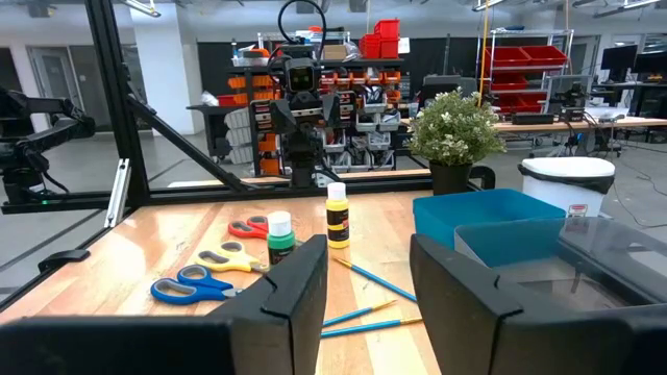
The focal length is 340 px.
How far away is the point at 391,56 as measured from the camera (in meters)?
2.200

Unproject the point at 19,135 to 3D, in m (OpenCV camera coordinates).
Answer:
(-0.635, -0.110, 0.673)

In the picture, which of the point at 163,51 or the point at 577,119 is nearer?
the point at 577,119

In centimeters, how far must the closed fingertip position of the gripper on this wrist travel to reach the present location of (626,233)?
40.7

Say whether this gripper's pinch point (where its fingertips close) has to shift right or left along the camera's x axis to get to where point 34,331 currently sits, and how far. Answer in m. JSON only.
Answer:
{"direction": "left", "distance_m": 0.042}

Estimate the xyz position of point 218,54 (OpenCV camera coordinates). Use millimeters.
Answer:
(-1479, -1716, 4242)

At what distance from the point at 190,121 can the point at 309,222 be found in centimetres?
478.6

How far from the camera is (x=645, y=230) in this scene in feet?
7.588

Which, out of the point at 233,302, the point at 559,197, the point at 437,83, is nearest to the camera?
the point at 233,302

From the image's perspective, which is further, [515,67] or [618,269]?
[515,67]

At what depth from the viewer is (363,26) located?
456.5 centimetres

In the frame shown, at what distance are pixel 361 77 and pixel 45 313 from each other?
2.150 m

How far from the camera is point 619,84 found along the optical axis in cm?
439.0

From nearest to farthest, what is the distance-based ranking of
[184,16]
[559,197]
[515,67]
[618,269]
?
[618,269]
[559,197]
[515,67]
[184,16]

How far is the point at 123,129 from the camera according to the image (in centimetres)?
68.3

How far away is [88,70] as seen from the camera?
4.554m

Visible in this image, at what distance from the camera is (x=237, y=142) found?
2940 millimetres

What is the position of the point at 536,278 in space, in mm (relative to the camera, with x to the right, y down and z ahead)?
(256, 112, 428)

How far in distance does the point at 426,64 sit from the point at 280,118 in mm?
4609

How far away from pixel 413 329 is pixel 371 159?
2105 mm

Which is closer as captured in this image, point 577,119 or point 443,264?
point 443,264

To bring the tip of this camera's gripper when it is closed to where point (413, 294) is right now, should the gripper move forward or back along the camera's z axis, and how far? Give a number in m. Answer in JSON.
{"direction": "forward", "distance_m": 0.297}

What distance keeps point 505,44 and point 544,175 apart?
3.479 metres

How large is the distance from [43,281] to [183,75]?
191.21 inches

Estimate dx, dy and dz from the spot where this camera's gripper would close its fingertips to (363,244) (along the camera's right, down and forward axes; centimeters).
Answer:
(3.3, 6.6, 42.8)

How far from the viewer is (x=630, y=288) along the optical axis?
37.0cm

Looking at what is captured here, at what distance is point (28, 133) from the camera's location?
681 millimetres
